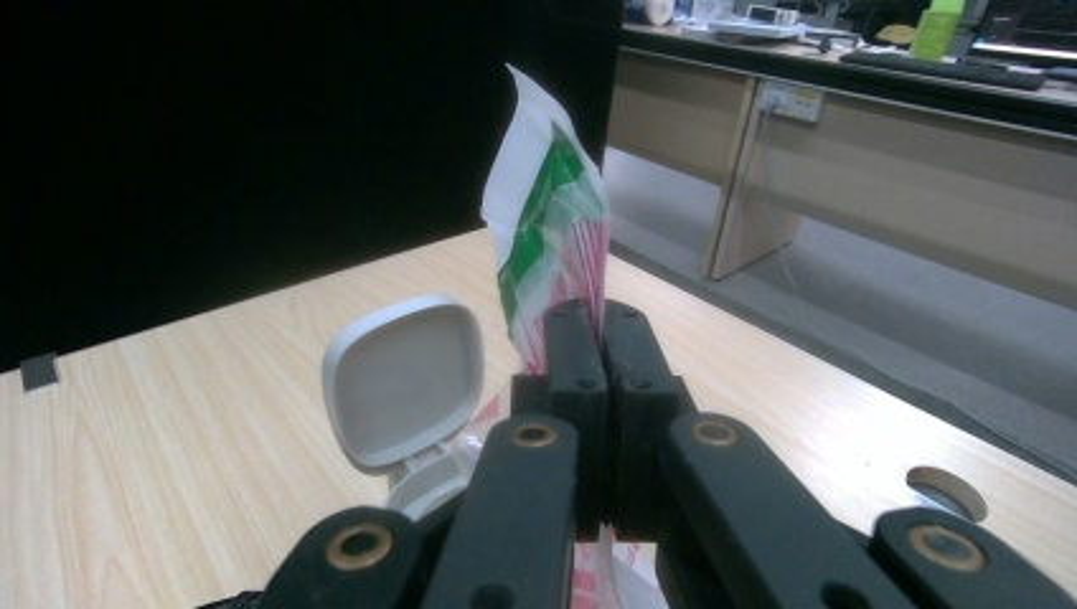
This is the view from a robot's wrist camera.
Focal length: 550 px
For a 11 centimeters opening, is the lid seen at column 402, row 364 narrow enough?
yes

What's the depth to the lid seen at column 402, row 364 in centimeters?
24.1

